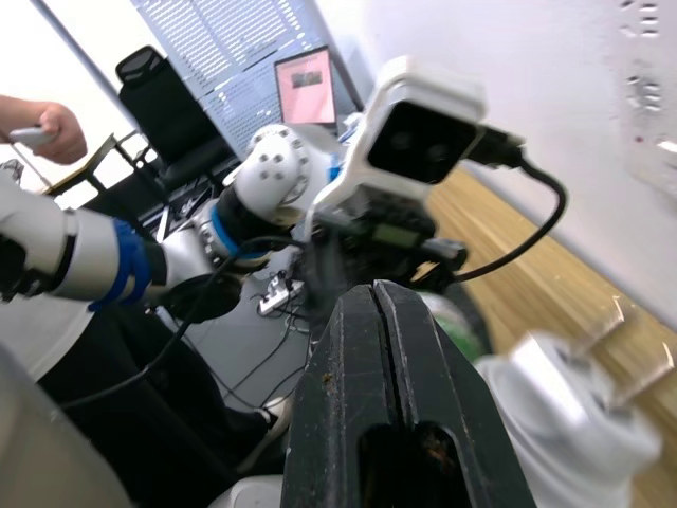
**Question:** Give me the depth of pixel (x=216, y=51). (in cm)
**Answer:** 134.1 cm

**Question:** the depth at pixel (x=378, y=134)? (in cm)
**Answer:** 18.2 cm

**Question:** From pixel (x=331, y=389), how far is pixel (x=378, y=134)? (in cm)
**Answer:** 14.0 cm

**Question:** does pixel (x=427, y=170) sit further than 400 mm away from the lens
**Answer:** no

